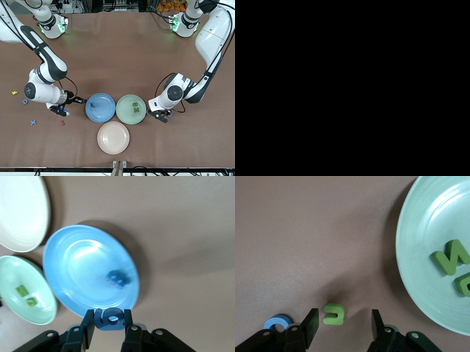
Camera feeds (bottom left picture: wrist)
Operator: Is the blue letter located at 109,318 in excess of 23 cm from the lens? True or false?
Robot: False.
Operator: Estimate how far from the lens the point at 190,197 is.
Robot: Depth: 18.4 cm.
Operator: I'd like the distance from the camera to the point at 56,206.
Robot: The point at 56,206 sits about 25.6 cm away.
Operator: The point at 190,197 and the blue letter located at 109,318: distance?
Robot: approx 18.2 cm
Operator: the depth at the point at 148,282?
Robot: About 25.2 cm.
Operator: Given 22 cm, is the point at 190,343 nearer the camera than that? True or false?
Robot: False.
